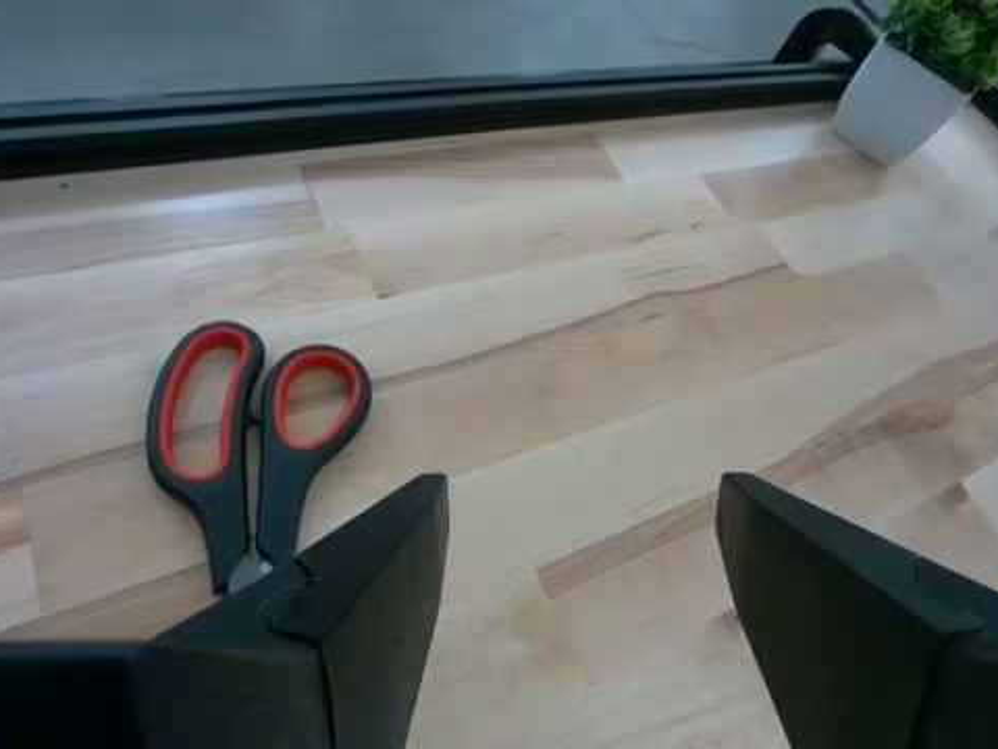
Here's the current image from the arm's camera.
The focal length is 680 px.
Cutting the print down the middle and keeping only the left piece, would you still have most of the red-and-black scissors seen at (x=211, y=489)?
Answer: yes
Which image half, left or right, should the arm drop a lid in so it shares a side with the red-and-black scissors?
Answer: left
